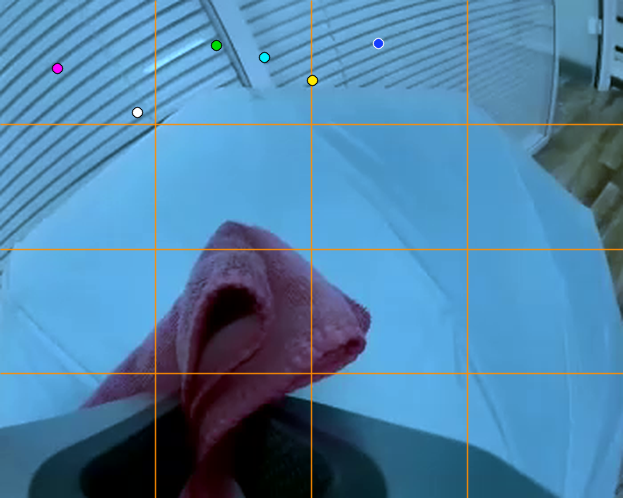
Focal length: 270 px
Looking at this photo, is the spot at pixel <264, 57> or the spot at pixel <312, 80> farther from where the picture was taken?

the spot at pixel <312, 80>

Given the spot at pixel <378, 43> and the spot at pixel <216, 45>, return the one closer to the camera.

the spot at pixel <216, 45>

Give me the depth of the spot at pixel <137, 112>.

about 0.322 metres

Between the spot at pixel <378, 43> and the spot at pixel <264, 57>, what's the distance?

about 0.235 metres

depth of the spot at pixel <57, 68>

about 0.219 metres

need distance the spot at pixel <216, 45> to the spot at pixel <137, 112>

about 0.160 metres

